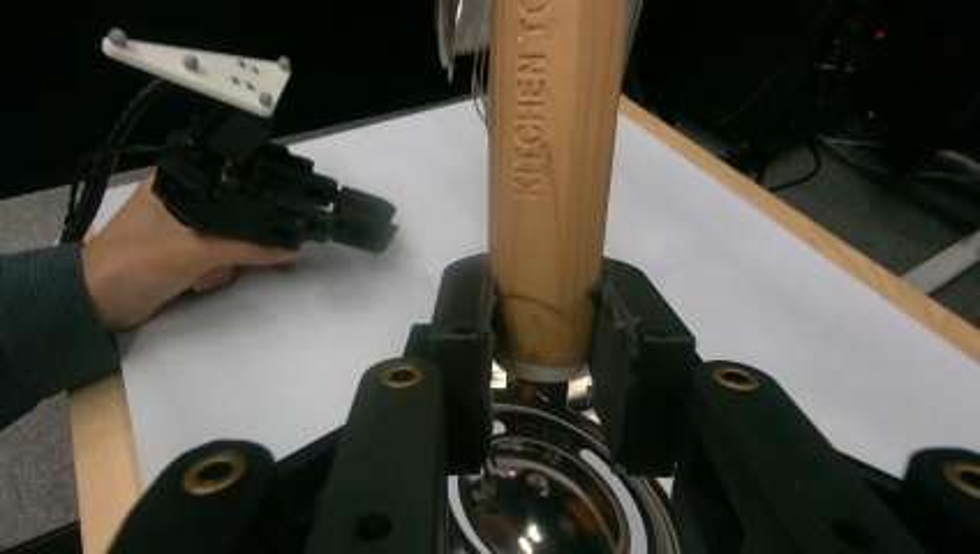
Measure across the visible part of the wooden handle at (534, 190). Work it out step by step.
Actual size ~ 2.1 cm
Opposite edges: (491, 190), (606, 190)
Size in the image = 606 - 491 = 115 px
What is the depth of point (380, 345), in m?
0.332
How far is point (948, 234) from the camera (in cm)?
144.4
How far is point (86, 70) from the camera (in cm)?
103.6
